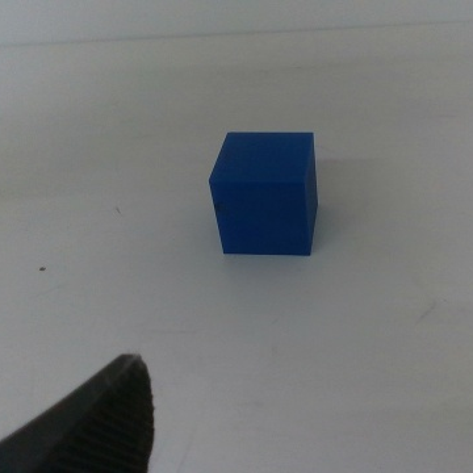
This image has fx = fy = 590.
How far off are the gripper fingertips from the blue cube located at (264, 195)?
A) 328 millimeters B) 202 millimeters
B)
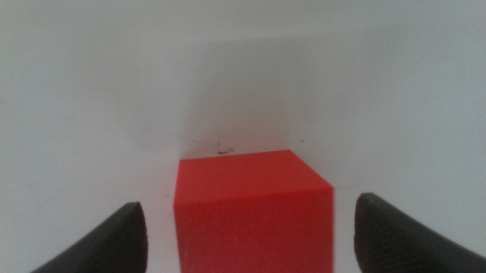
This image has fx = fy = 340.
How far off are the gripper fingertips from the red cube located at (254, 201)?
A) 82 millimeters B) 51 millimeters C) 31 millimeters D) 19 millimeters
D)
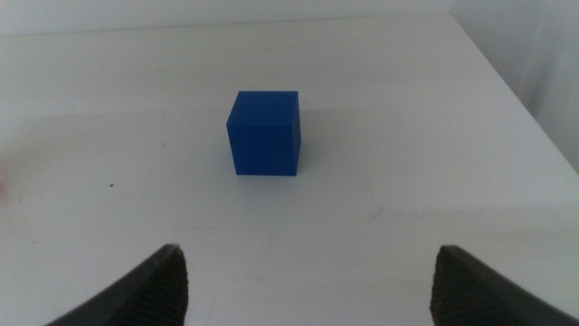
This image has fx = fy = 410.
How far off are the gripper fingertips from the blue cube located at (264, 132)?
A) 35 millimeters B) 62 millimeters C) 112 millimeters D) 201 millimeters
D)
